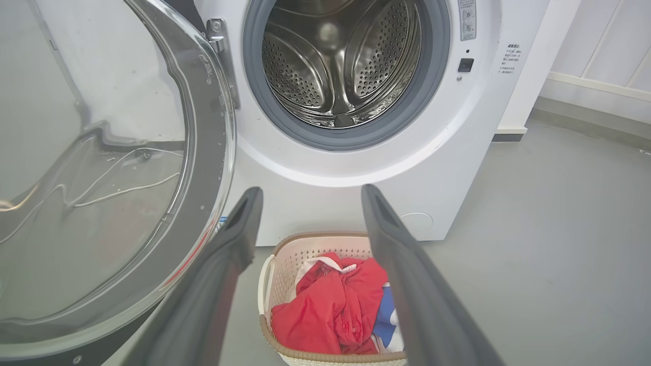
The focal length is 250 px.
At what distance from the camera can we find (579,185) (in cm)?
91.9

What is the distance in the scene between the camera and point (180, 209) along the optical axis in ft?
1.05

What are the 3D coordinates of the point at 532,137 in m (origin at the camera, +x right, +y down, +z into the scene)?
(1.065, -0.197, 1.230)

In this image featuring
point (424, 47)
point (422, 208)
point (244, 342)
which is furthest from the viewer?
point (422, 208)

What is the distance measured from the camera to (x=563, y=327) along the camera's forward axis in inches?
20.46

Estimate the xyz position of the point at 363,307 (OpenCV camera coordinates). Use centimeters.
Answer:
(7.6, 24.3, 45.7)

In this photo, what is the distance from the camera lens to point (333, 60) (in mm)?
764

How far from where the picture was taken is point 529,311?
0.55 m

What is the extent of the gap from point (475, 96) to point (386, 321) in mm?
431

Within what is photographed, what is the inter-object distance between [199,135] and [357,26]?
2.007 ft

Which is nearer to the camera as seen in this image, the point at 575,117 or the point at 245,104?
the point at 245,104

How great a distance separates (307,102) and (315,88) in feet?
0.17

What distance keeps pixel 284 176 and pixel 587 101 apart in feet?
6.55

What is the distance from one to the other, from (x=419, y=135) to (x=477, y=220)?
1.538ft

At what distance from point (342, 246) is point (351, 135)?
247mm

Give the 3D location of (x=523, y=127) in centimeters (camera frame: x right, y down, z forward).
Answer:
(95.6, -23.2, 115.8)

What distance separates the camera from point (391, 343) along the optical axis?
0.43m

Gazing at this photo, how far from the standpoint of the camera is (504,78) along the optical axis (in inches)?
16.39

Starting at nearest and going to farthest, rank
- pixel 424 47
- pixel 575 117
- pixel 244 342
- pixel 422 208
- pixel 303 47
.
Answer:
pixel 424 47
pixel 244 342
pixel 422 208
pixel 303 47
pixel 575 117

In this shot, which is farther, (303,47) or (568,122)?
(568,122)

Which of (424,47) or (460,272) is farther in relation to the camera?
(460,272)

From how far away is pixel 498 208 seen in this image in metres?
0.82

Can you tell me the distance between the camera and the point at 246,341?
19.80 inches
